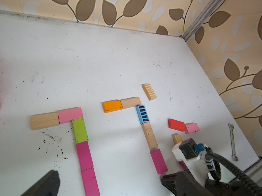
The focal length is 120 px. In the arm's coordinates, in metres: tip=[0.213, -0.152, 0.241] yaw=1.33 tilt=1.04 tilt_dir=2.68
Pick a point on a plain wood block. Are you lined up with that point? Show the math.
Plain wood block: at (149, 134)
Where the gripper would land if it went straight down: (85, 181)
Gap right in the image ~ 0.177 m
Gap up in the image ~ 0.117 m
Image right, in the arm's axes = (cos(yaw), sin(yaw)) = (cos(1.33), sin(1.33)) = (0.238, 0.971)
Image up, in the arm's axes = (-sin(yaw), cos(yaw)) = (-0.971, 0.238)
Move = gap right * image right + gap up * image up = 0.177 * (0.238, 0.971) + 0.117 * (-0.971, 0.238) = (-0.071, 0.200) m
Target = tip + move = (0.213, -0.152) + (-0.071, 0.200) = (0.142, 0.048) m
Distance to move = sqrt((-0.071)**2 + 0.200**2) = 0.212 m
Lined up (within 0.02 m)? 0.212 >= 0.02, so no
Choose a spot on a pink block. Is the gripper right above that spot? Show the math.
Pink block: at (192, 128)
Where the gripper would land if it went straight down: (85, 181)
Gap right in the image ~ 0.360 m
Gap up in the image ~ 0.156 m
Image right, in the arm's axes = (cos(yaw), sin(yaw)) = (cos(1.33), sin(1.33)) = (0.238, 0.971)
Image up, in the arm's axes = (-sin(yaw), cos(yaw)) = (-0.971, 0.238)
Move = gap right * image right + gap up * image up = 0.360 * (0.238, 0.971) + 0.156 * (-0.971, 0.238) = (-0.066, 0.387) m
Target = tip + move = (0.213, -0.152) + (-0.066, 0.387) = (0.147, 0.235) m
Distance to move = sqrt((-0.066)**2 + 0.387**2) = 0.393 m
Lined up (within 0.02 m)? 0.393 >= 0.02, so no
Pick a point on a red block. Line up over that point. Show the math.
Red block: at (176, 125)
Where the gripper would land if it went straight down: (85, 181)
Gap right in the image ~ 0.291 m
Gap up in the image ~ 0.161 m
Image right, in the arm's axes = (cos(yaw), sin(yaw)) = (cos(1.33), sin(1.33)) = (0.238, 0.971)
Image up, in the arm's axes = (-sin(yaw), cos(yaw)) = (-0.971, 0.238)
Move = gap right * image right + gap up * image up = 0.291 * (0.238, 0.971) + 0.161 * (-0.971, 0.238) = (-0.087, 0.321) m
Target = tip + move = (0.213, -0.152) + (-0.087, 0.321) = (0.126, 0.169) m
Distance to move = sqrt((-0.087)**2 + 0.321**2) = 0.333 m
Lined up already (within 0.02 m)? 0.333 >= 0.02, so no
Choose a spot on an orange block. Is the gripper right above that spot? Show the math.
Orange block: at (112, 106)
Where the gripper would land if it went straight down: (85, 181)
Gap right in the image ~ 0.056 m
Gap up in the image ~ 0.188 m
Image right, in the arm's axes = (cos(yaw), sin(yaw)) = (cos(1.33), sin(1.33)) = (0.238, 0.971)
Image up, in the arm's axes = (-sin(yaw), cos(yaw)) = (-0.971, 0.238)
Move = gap right * image right + gap up * image up = 0.056 * (0.238, 0.971) + 0.188 * (-0.971, 0.238) = (-0.169, 0.099) m
Target = tip + move = (0.213, -0.152) + (-0.169, 0.099) = (0.044, -0.053) m
Distance to move = sqrt((-0.169)**2 + 0.099**2) = 0.196 m
Lined up (within 0.02 m)? 0.196 >= 0.02, so no
